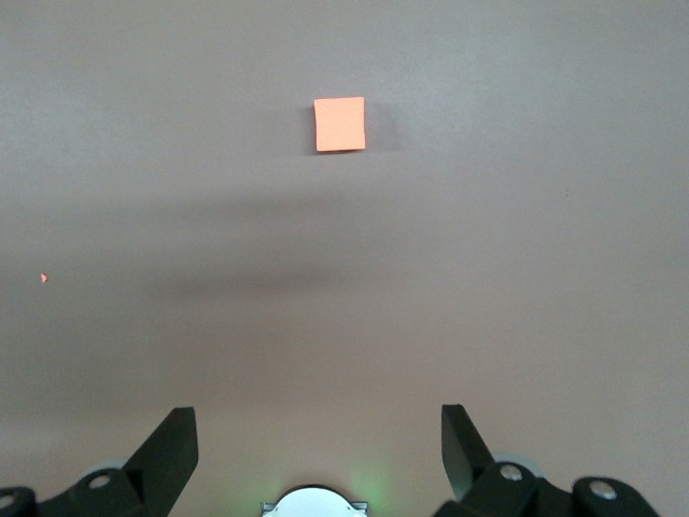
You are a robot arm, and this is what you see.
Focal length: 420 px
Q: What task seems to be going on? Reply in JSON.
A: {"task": "reaching for an orange block with a gripper"}
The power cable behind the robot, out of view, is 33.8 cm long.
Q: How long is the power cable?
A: The power cable is 33.8 cm long.
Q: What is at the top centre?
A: An orange block
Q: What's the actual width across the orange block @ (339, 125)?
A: 5.9 centimetres.
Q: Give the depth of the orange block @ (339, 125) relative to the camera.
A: 51.0 centimetres.
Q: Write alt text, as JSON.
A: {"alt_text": "An orange block on a plain grey surface, with two black gripper fingers at the bottom edge"}
